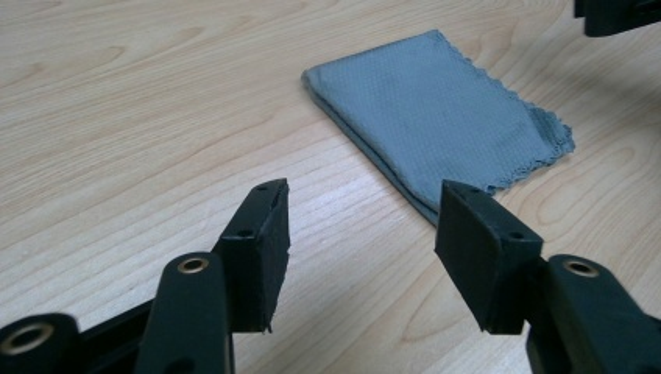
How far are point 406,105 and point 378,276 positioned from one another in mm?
110

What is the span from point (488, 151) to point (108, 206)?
193 millimetres

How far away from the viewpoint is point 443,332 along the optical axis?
5.26 inches

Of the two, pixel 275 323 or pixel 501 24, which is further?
pixel 501 24

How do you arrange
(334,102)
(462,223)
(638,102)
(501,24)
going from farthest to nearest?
1. (501,24)
2. (638,102)
3. (334,102)
4. (462,223)

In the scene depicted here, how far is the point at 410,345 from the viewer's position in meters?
0.129

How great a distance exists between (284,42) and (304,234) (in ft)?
0.473

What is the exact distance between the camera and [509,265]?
0.069 meters

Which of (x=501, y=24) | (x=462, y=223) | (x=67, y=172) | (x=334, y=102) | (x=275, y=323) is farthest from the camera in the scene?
(x=501, y=24)

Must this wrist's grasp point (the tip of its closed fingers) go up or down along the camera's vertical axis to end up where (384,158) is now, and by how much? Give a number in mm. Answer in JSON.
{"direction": "up", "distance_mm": 23}

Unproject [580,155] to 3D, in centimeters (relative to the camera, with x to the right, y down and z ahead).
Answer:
(15.2, -2.0, 20.4)

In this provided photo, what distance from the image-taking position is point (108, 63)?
195 mm

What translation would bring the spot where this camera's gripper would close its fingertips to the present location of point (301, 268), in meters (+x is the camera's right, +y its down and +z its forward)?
(-0.022, 0.026, 0.027)

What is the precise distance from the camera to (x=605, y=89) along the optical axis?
249mm

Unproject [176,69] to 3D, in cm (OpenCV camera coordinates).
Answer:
(-9.1, -7.0, 20.0)

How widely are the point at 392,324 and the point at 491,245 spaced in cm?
7.5

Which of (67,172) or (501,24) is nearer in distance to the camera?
(67,172)

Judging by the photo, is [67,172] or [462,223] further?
[67,172]

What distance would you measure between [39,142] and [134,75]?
0.060 m

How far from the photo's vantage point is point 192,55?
20.9 cm

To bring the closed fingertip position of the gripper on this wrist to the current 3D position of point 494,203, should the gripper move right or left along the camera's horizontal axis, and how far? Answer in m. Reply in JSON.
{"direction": "right", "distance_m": 0.031}

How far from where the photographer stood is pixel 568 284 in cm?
6.0

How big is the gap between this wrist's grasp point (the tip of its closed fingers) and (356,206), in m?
0.049

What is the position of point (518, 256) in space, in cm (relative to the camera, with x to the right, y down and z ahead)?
(3.8, 1.4, 6.9)

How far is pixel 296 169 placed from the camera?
0.557 feet

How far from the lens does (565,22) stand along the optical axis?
303 mm
